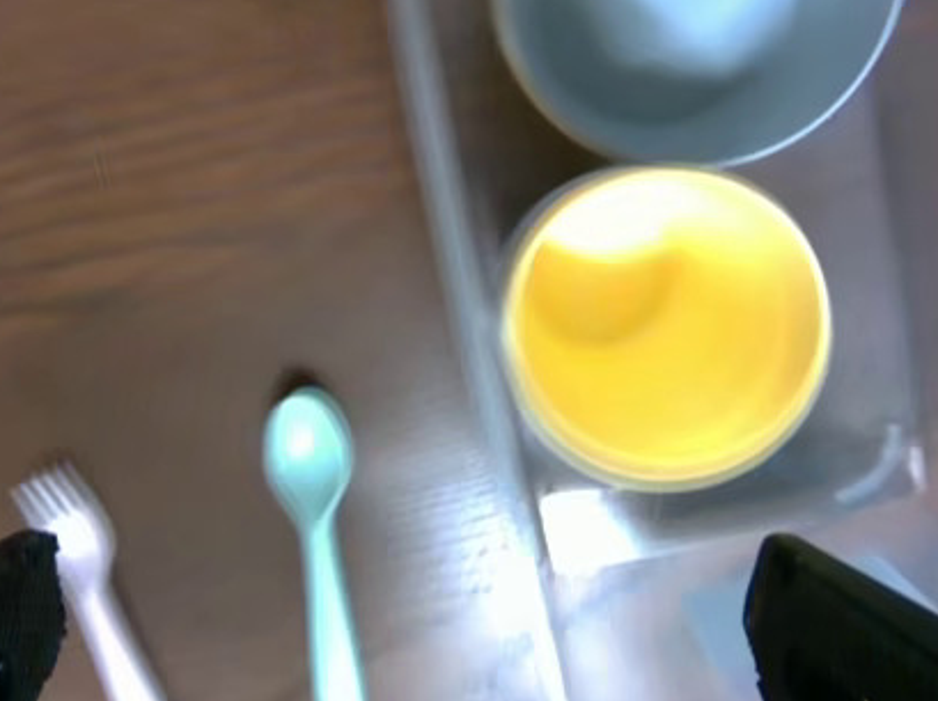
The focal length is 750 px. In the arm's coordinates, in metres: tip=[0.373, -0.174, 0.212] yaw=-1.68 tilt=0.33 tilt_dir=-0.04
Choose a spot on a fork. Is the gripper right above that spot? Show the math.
Fork: pixel (53, 500)
Where the gripper would land: (402, 325)
Offset right in the picture ≈ -0.154 m
Offset up in the picture ≈ -0.082 m
Picture right, in the arm's axes = (cos(yaw), sin(yaw)) = (cos(-1.68), sin(-1.68)) = (-0.109, -0.994)
Picture up, in the arm's axes = (-sin(yaw), cos(yaw)) = (0.994, -0.109)
Move = offset right × picture right + offset up × picture up = -0.154 × (-0.109, -0.994) + (-0.082) × (0.994, -0.109) = (-0.065, 0.162) m
Goal = tip + move = (0.373, -0.174) + (-0.065, 0.162) = (0.308, -0.012) m
Distance to move = √((-0.065)² + 0.162²) = 0.175 m
Lined up (within 0.02 m)? 0.175 ≥ 0.02, so no
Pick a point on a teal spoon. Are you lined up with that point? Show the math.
Teal spoon: pixel (308, 436)
Where the gripper would land: (402, 325)
Offset right in the picture ≈ -0.039 m
Offset up in the picture ≈ -0.049 m
Picture right, in the arm's axes = (cos(yaw), sin(yaw)) = (cos(-1.68), sin(-1.68)) = (-0.109, -0.994)
Picture up, in the arm's axes = (-sin(yaw), cos(yaw)) = (0.994, -0.109)
Move = offset right × picture right + offset up × picture up = -0.039 × (-0.109, -0.994) + (-0.049) × (0.994, -0.109) = (-0.044, 0.044) m
Goal = tip + move = (0.373, -0.174) + (-0.044, 0.044) = (0.329, -0.130) m
Distance to move = √((-0.044)² + 0.044²) = 0.062 m
Lined up (within 0.02 m)? 0.062 ≥ 0.02, so no
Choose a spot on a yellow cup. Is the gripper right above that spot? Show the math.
Yellow cup: pixel (696, 374)
Where the gripper would land: (402, 325)
Offset right in the picture ≈ 0.086 m
Offset up in the picture ≈ 0.000 m
Picture right, in the arm's axes = (cos(yaw), sin(yaw)) = (cos(-1.68), sin(-1.68)) = (-0.109, -0.994)
Picture up, in the arm's axes = (-sin(yaw), cos(yaw)) = (0.994, -0.109)
Move = offset right × picture right + offset up × picture up = 0.086 × (-0.109, -0.994) + 0.000 × (0.994, -0.109) = (-0.009, -0.085) m
Goal = tip + move = (0.373, -0.174) + (-0.009, -0.085) = (0.364, -0.259) m
Distance to move = √((-0.009)² + (-0.085)²) = 0.085 m
Lined up (within 0.02 m)? 0.085 ≥ 0.02, so no
